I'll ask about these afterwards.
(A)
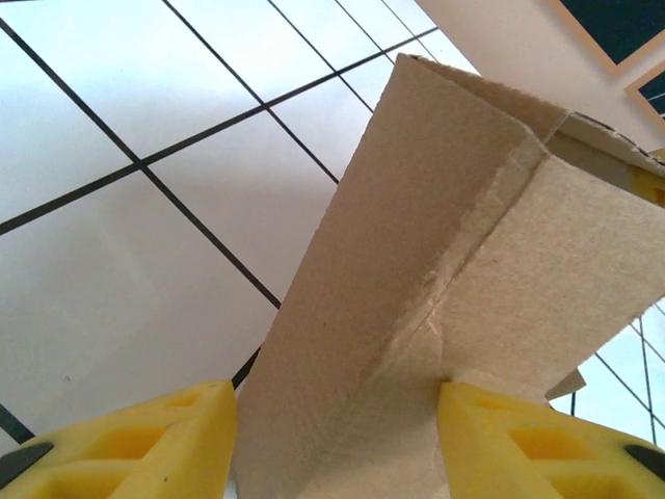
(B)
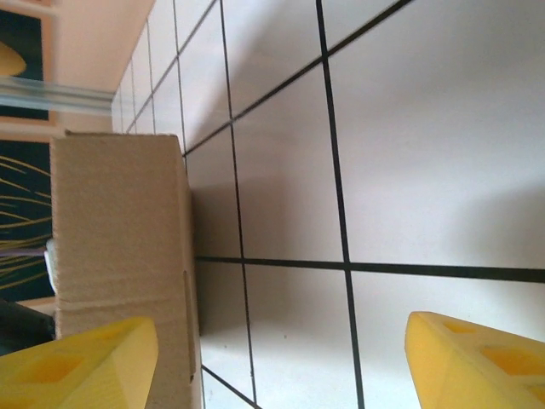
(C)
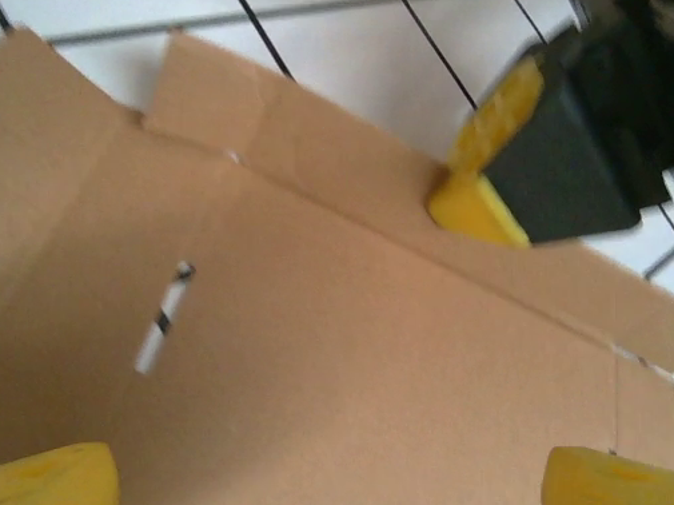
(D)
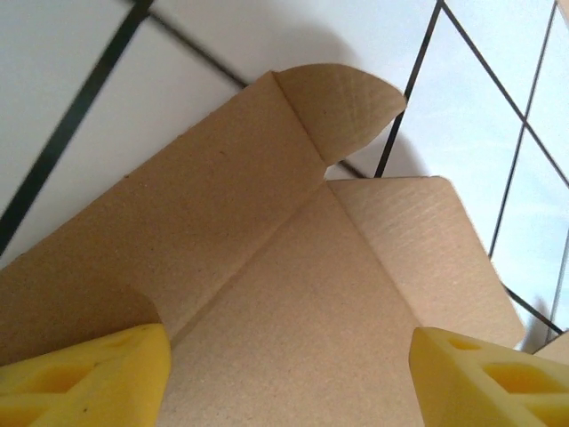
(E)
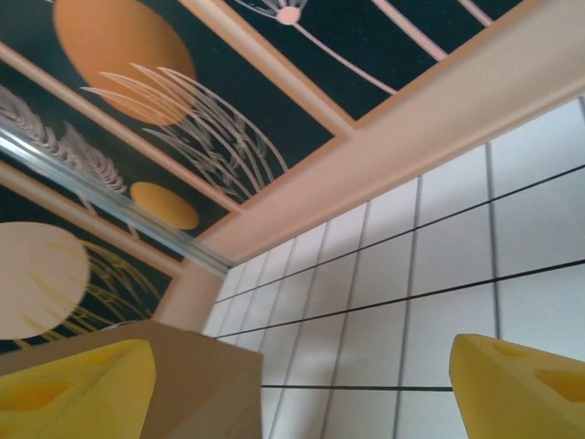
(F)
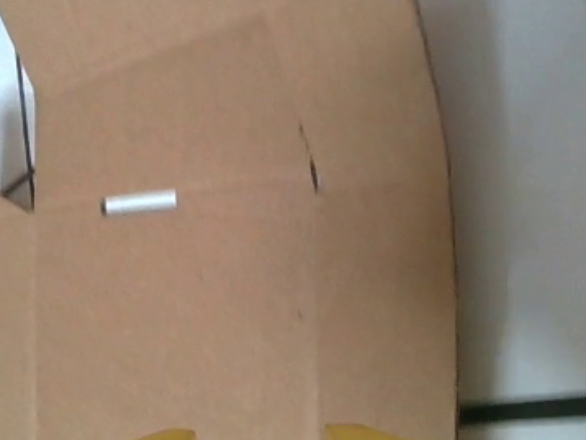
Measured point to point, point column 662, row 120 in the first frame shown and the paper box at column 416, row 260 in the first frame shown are 64 cm apart.
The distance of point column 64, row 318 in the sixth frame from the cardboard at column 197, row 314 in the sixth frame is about 7 cm.
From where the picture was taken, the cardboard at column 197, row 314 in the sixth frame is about 17 cm away.
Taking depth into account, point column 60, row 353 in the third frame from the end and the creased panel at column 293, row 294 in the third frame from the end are 7 cm apart.
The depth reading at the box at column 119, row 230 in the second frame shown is 12 cm.
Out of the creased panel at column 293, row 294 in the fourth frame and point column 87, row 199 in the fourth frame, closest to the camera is point column 87, row 199 in the fourth frame.
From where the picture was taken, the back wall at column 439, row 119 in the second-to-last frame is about 48 cm away.
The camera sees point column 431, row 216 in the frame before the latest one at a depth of 46 cm.
